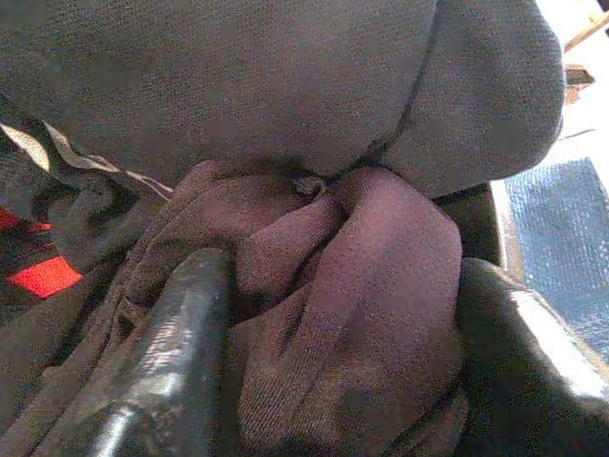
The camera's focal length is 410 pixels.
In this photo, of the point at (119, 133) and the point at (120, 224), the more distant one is the point at (120, 224).
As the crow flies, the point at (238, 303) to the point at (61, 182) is 3.6 inches.
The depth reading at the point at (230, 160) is 4.4 inches.
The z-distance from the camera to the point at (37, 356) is 4.9 inches.
